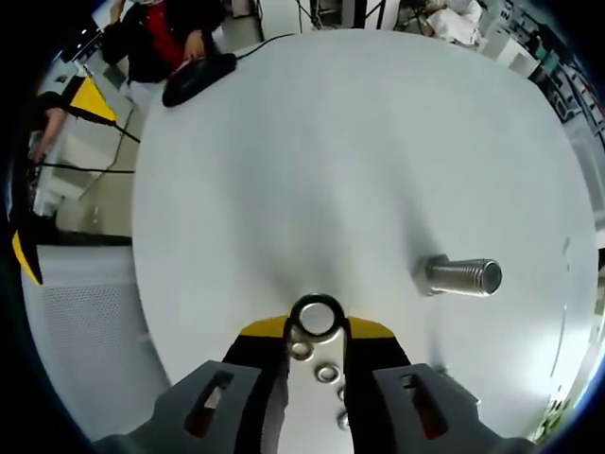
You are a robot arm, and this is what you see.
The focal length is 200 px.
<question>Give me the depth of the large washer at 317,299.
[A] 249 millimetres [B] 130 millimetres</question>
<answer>[B]</answer>
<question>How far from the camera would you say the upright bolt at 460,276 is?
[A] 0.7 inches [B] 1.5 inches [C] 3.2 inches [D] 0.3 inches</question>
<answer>[C]</answer>
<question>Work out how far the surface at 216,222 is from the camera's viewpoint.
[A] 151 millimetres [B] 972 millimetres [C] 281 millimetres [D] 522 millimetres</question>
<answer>[A]</answer>
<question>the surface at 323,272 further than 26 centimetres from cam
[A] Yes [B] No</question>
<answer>[B]</answer>
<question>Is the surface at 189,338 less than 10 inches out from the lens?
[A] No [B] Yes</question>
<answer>[B]</answer>
